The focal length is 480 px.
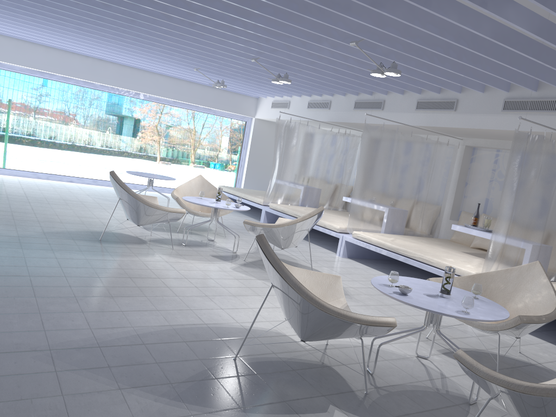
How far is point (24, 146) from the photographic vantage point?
1044cm

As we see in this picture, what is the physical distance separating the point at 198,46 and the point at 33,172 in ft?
15.2

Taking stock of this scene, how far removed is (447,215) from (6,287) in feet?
20.7

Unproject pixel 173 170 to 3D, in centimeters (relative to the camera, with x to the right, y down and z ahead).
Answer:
(-266, -97, 1225)

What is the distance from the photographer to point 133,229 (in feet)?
19.7

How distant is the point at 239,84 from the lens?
9.68 m

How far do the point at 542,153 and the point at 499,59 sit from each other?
3.42ft

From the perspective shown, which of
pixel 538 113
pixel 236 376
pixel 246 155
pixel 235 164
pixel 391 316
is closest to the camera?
pixel 236 376

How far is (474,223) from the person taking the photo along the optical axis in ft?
19.8

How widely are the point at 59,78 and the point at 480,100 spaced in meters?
7.40

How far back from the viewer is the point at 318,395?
2.55m

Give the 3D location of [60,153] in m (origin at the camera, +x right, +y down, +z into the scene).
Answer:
(-4.89, -1.23, 10.83)

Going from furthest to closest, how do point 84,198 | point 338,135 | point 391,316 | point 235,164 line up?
1. point 235,164
2. point 338,135
3. point 84,198
4. point 391,316

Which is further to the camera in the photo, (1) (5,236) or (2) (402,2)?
(1) (5,236)

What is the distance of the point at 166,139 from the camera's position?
39.4 feet

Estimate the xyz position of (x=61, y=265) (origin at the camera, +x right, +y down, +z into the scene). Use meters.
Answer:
(-1.81, 0.48, 4.02)

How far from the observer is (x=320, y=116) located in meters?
9.04

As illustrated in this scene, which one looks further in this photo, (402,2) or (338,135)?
(338,135)

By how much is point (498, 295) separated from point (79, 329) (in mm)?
3073

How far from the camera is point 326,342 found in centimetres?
333

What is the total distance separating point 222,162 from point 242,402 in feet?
35.7

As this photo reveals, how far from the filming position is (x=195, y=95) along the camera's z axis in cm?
1037

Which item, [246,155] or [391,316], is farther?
[246,155]
